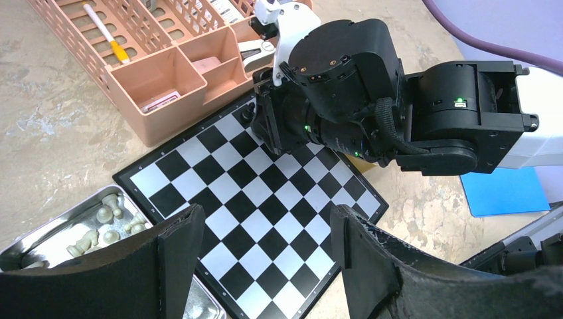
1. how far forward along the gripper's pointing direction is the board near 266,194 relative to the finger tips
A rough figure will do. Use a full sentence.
In the gripper's forward direction, the gap from the tips to the board measures 150 millimeters.
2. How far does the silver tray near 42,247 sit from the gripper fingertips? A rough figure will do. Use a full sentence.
The distance separating the silver tray near 42,247 from the fingertips is 289 millimeters.
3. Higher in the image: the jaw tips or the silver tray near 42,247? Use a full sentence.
The jaw tips are higher in the image.
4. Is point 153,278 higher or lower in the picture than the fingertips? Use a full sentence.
Point 153,278 is lower in the picture.
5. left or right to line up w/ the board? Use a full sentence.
Measured against the claw, the board lies left.
